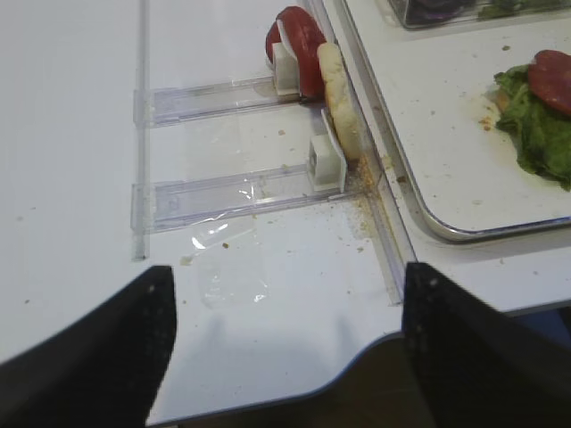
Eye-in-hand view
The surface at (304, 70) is 0.044 meters above the table.
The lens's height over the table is 0.275 meters.
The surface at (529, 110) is 0.026 meters above the table.
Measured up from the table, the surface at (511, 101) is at 0.020 meters.
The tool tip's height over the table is 0.159 meters.
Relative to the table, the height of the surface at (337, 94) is 0.078 meters.
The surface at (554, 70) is 0.037 meters above the table.
